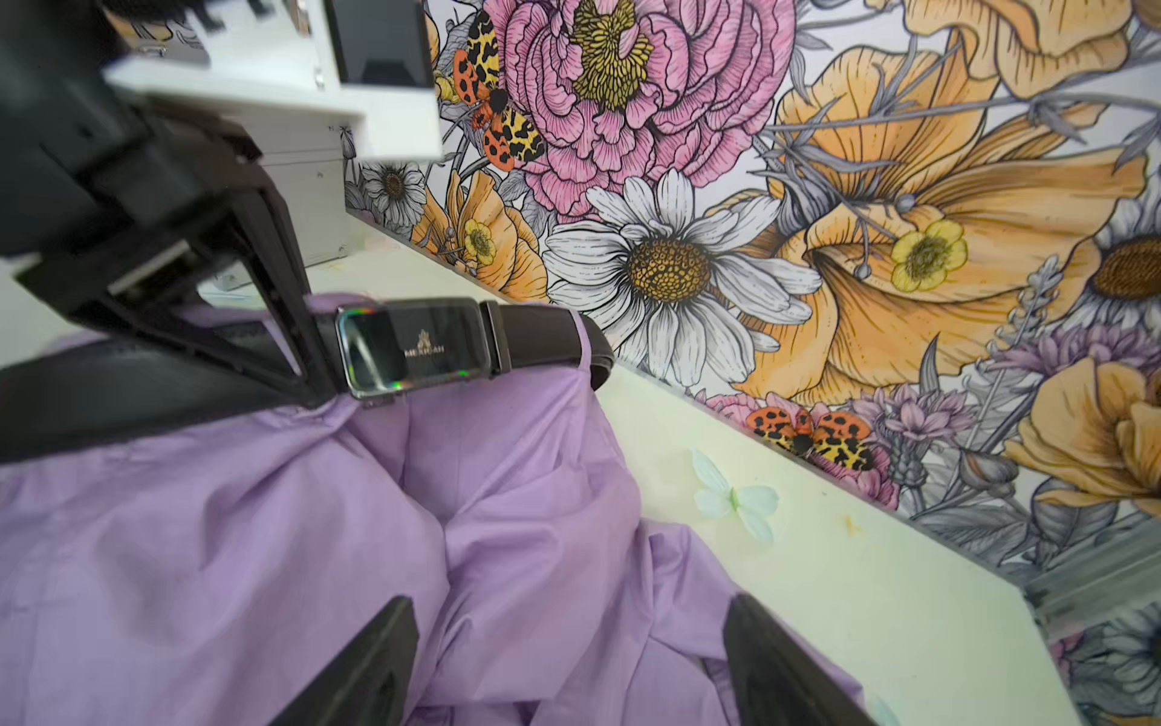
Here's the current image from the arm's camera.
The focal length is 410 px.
When shrinking the frame from the right edge only, which survives the crop longest, the strap at pixel column 106, row 391 or the buckle at pixel column 409, row 343?
Answer:
The strap.
If you tore the picture into two strips with a vertical tear separating the strap at pixel column 106, row 391 from the buckle at pixel column 409, row 343, which strip would the strap at pixel column 106, row 391 be on, the left or right strip?
Answer:
Left.
